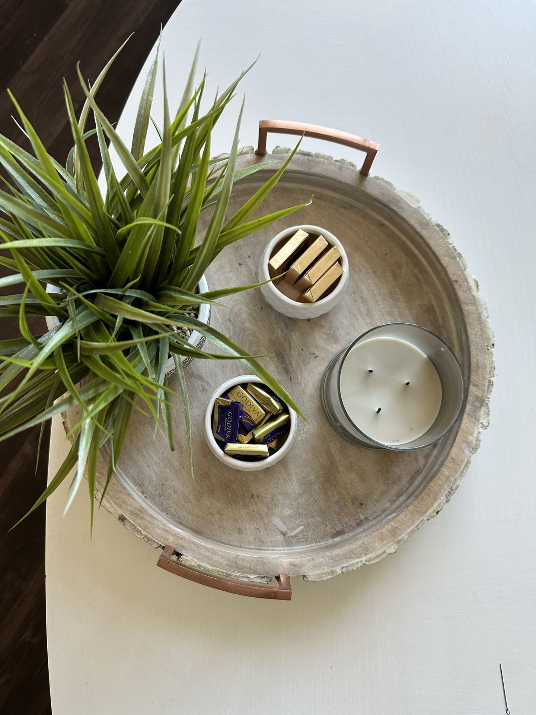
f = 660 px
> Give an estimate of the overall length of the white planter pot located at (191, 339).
Roughly 0.126 m.
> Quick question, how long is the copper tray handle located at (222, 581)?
Roughly 0.105 m.
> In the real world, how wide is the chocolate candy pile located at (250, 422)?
Roughly 0.062 m.
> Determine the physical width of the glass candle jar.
Roughly 0.103 m.
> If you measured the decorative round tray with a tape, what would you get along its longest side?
Roughly 0.372 m.
